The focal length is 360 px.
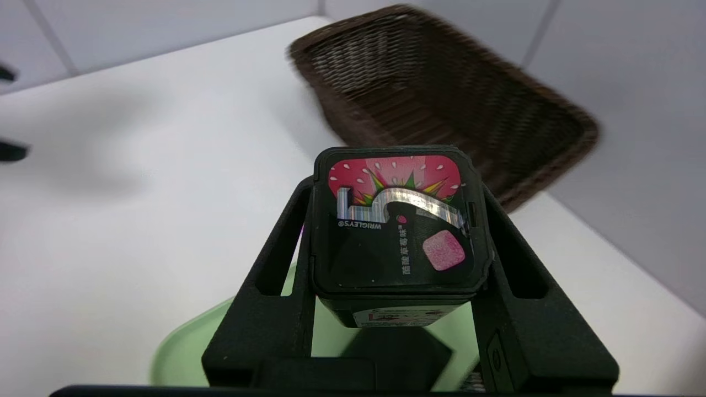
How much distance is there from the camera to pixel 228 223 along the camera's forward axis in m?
0.364

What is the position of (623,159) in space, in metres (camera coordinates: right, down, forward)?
(0.251, -0.039, 0.333)

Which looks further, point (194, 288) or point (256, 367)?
point (194, 288)

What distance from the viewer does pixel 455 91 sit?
437 mm

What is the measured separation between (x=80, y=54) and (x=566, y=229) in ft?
2.147

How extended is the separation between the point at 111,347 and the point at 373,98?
0.397 meters

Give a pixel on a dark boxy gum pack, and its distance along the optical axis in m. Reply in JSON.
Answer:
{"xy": [396, 220], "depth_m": 0.098}

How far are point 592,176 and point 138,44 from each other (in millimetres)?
615

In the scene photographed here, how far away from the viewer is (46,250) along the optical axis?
33.2 cm

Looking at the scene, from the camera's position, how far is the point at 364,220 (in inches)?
3.90

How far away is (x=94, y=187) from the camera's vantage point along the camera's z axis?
0.380 metres

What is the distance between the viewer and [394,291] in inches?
3.60

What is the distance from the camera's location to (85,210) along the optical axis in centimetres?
36.1

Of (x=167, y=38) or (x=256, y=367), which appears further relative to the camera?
(x=167, y=38)

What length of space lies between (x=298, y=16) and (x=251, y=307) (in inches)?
26.02

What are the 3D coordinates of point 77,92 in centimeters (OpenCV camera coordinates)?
(-37.1, -14.4, 47.3)

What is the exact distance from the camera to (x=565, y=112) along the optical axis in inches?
13.41

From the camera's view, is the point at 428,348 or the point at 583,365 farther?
the point at 428,348
